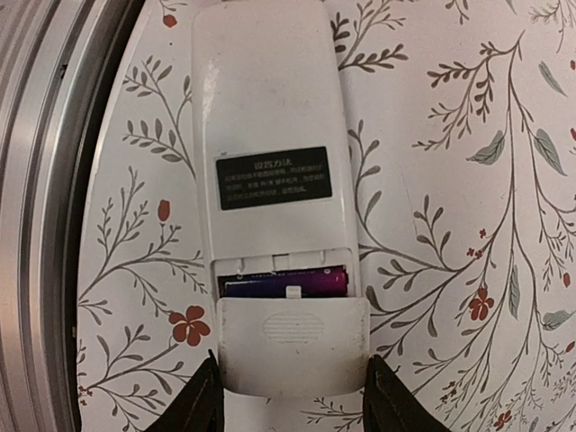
The vector from the cover seen at (x=292, y=346) to the purple battery seen at (x=283, y=283) has a length of 2.2 cm.
The cover seen at (x=292, y=346) has a depth from the camera of 9.2 cm.
The distance from the camera to the purple battery seen at (x=283, y=283) comes out to 10.3 cm.
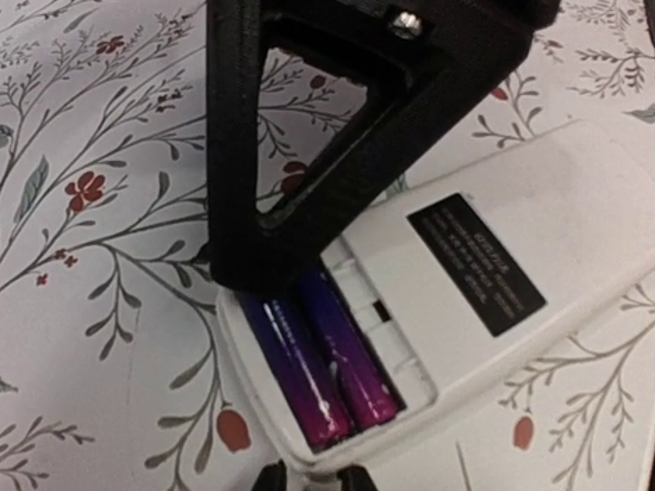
The vector from the batteries seen at (x=325, y=361) to the small black label seen at (x=484, y=260) has a length of 4.8 cm.
The batteries seen at (x=325, y=361) have a depth from the camera of 10.5 cm.
The distance from the camera to the spot at (x=451, y=210) comes out to 12.7 cm.
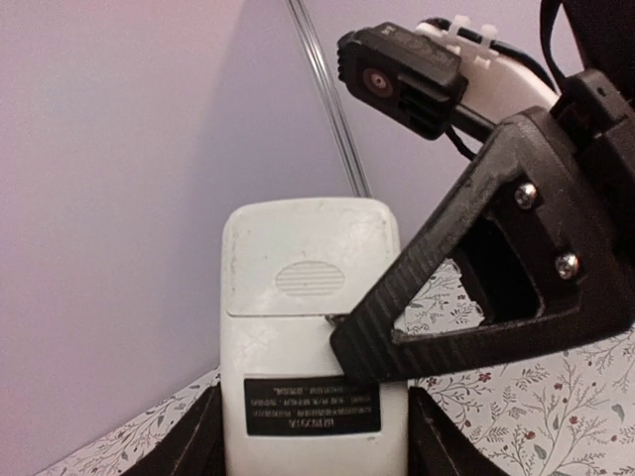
The vector from the spot at (x=424, y=402) to the remote seen at (x=298, y=297) has a length of 4.6 cm.
The remote seen at (x=298, y=297) has a depth from the camera of 9.2 cm.
The distance from the camera to the spot at (x=598, y=286) comes out to 6.1 cm.
